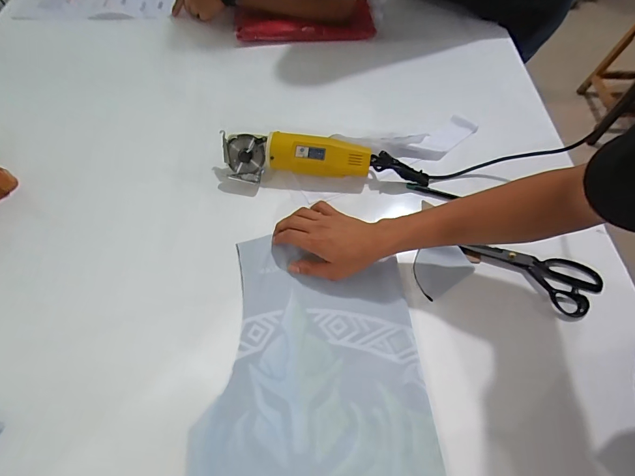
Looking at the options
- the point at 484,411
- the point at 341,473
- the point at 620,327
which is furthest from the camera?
the point at 620,327

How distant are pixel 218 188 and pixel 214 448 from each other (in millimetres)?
382

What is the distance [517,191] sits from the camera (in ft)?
1.405

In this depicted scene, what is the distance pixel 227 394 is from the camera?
1.472 feet

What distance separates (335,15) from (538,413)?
0.824 metres

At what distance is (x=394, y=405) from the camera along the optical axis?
442 mm

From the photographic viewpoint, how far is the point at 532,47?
36.42 inches

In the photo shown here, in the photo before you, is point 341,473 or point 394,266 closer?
point 341,473

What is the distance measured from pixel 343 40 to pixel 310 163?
1.294ft

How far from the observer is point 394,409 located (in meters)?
0.439

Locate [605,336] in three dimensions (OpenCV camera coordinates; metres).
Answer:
(0.385, 0.132, 0.488)

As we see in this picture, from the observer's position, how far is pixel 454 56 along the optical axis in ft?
2.755

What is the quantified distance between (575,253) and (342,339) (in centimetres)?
37.1

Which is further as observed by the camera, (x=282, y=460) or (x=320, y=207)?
(x=320, y=207)

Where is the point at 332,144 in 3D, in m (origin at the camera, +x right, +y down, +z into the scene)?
(0.025, -0.150, 0.585)

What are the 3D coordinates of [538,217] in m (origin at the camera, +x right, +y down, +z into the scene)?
(0.253, -0.024, 0.417)

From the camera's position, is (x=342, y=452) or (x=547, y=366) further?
(x=547, y=366)

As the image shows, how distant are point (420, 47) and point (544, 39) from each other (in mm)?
345

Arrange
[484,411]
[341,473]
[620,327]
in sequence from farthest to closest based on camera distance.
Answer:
[620,327], [484,411], [341,473]

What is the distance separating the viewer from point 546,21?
33.91 inches

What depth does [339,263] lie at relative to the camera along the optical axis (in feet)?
1.645

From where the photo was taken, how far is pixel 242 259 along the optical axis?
542 mm

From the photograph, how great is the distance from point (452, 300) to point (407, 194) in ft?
0.633
